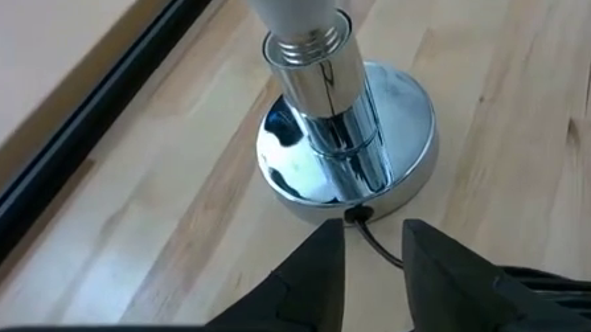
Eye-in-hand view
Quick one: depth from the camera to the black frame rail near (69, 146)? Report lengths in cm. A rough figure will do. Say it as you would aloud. thirty centimetres
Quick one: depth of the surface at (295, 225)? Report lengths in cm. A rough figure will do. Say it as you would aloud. twenty-two centimetres
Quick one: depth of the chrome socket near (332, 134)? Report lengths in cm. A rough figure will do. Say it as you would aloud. twenty centimetres
